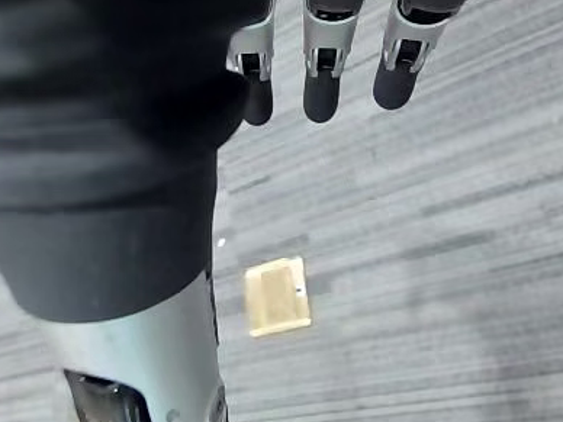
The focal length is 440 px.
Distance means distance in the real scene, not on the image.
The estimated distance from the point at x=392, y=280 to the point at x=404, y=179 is 15.6 centimetres.
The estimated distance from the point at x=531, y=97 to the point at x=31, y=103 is 69.9 centimetres.
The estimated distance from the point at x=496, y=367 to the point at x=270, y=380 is 33.8 centimetres.
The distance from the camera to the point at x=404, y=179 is 67.6 centimetres.
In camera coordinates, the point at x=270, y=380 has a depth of 71.7 centimetres.
